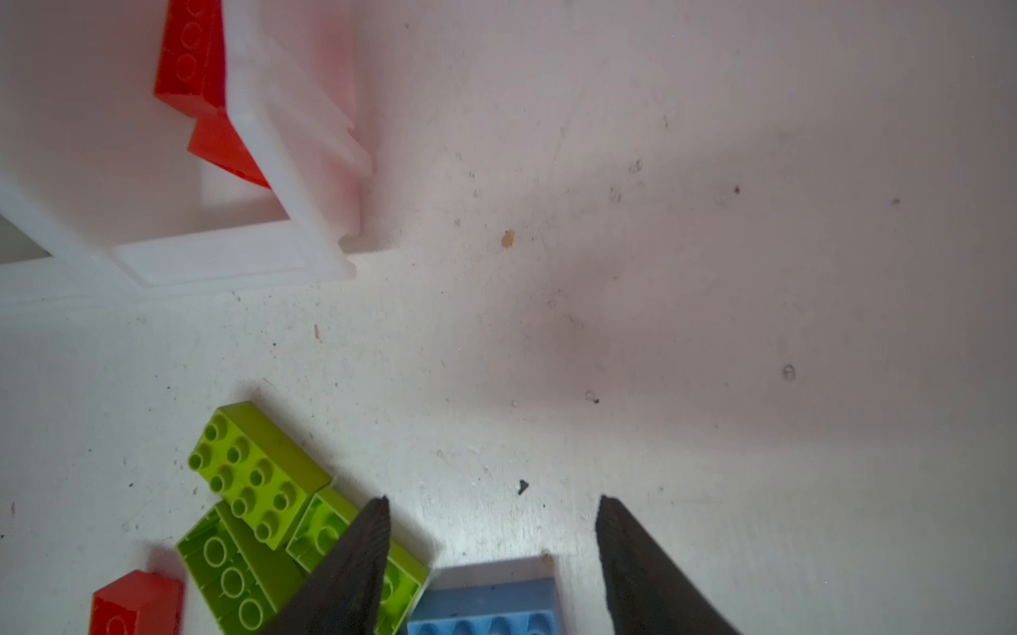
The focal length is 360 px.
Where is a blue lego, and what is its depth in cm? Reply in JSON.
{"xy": [517, 607], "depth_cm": 14.7}
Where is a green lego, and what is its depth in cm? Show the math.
Location: (256, 468)
Endpoints: (206, 426), (301, 514)
Size in pixels = √((301 - 206)² + (514 - 426)²) = 129 px
True size ≈ 6.4 cm
Depth = focal length · true size / size in pixels = 360 · 6.4 / 129 = 17.9 cm
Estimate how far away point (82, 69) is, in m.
0.156
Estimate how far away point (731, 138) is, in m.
0.151
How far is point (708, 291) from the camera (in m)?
0.150
